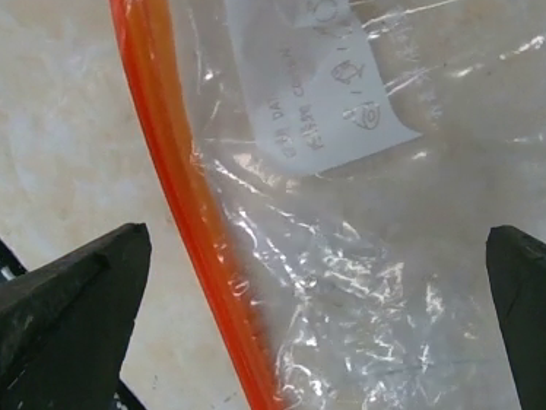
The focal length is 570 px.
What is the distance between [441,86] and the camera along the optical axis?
0.21m

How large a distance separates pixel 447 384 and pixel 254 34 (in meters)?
0.15

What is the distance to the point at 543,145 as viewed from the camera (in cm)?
19.9

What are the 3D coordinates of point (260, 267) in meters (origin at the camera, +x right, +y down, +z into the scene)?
(-0.004, 0.025, 0.232)

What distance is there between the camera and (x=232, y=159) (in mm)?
230

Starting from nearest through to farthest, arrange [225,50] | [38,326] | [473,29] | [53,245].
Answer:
1. [38,326]
2. [473,29]
3. [225,50]
4. [53,245]

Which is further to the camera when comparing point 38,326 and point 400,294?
point 400,294

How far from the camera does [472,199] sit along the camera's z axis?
0.21 meters

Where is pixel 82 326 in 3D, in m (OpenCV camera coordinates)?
(-0.036, 0.023, 0.116)

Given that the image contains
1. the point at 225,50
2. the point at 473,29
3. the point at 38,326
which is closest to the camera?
the point at 38,326

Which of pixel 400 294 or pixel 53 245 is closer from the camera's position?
pixel 400 294

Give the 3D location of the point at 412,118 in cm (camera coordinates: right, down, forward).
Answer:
(5.3, -3.2, 21.0)

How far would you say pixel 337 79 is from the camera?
21.6cm

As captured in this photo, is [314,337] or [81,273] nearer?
[81,273]

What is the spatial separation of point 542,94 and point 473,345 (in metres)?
0.10

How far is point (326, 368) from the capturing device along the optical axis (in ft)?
0.75

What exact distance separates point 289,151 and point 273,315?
66 mm

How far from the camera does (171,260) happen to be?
9.52 inches

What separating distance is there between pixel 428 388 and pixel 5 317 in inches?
6.74

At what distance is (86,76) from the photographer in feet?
0.80

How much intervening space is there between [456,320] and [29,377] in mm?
161

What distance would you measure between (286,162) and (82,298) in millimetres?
122

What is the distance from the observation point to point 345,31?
0.699 ft
